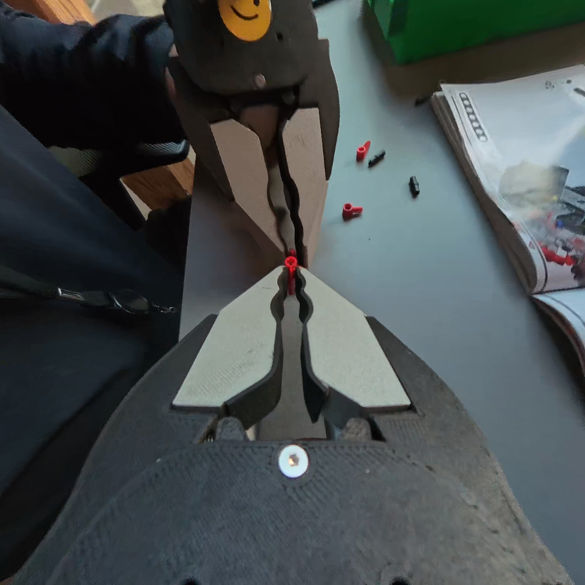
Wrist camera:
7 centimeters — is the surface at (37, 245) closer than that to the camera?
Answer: No.
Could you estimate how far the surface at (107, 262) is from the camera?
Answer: The camera is 20.5 centimeters from the surface at (107, 262).
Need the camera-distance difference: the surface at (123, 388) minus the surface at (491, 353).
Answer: 4.2 centimeters behind.
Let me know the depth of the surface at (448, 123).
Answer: That's 20.6 centimeters.
